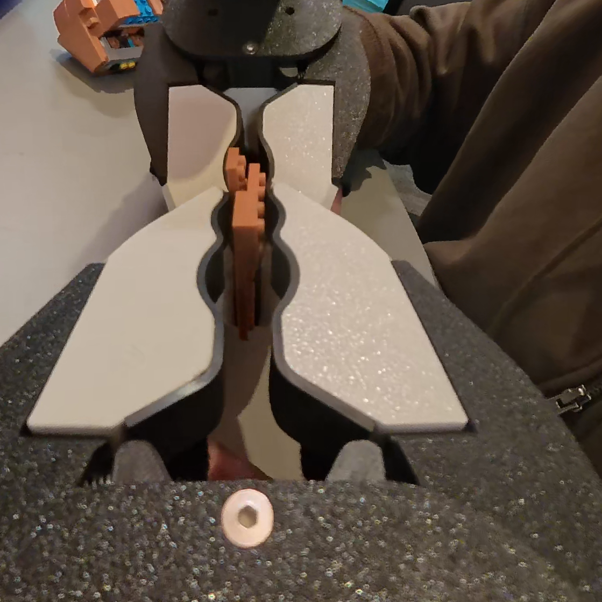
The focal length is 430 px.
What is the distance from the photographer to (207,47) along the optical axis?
0.485 feet

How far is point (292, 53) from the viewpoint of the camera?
15.0 centimetres

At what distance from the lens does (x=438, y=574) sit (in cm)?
5.4

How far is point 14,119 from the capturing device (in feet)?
0.690

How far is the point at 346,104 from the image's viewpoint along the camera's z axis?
154 millimetres

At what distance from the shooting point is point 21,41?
251mm

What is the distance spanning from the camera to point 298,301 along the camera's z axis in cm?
8.7

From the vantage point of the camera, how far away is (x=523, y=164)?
31.4cm

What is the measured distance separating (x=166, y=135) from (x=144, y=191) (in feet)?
0.301

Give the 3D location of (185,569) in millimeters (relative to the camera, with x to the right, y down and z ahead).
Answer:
(-13, 27, 51)

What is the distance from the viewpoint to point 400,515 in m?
0.057

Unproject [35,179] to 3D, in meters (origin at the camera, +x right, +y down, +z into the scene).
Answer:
(-0.134, -0.062, 0.196)

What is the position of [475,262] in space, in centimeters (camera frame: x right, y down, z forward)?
(11.0, -3.0, 29.5)
